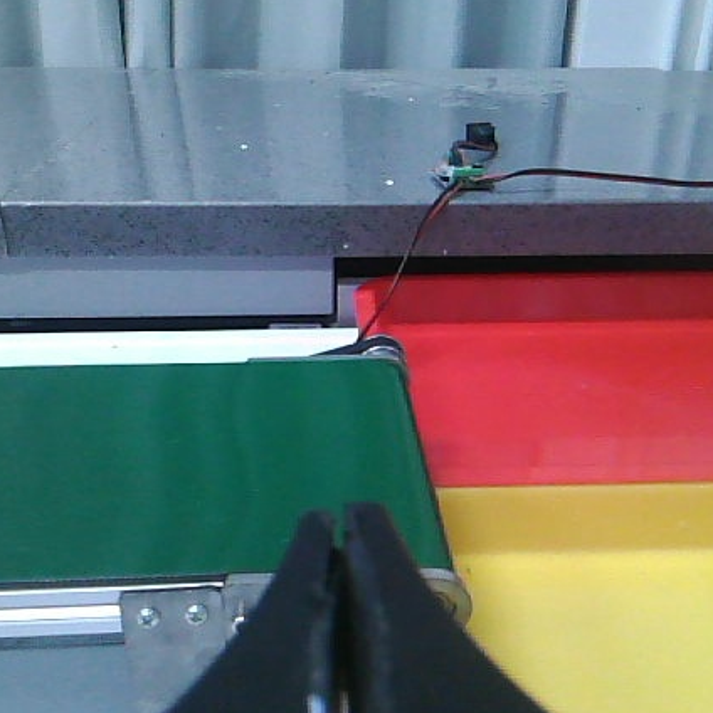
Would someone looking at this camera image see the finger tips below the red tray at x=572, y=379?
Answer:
Yes.
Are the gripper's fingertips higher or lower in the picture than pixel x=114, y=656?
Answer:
In the picture, the gripper's fingertips appear higher than pixel x=114, y=656.
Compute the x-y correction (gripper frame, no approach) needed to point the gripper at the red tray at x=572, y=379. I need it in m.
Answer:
Move the gripper 0.147 m to the right and 0.135 m down.
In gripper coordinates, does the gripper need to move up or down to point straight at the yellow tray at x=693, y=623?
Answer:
The gripper should go down.
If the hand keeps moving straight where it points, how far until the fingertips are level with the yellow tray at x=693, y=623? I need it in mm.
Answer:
About 185 mm.
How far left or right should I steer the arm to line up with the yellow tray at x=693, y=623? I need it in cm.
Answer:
Looks like 14.3 cm to the right.
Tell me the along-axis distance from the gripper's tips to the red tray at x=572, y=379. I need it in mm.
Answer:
About 396 mm.
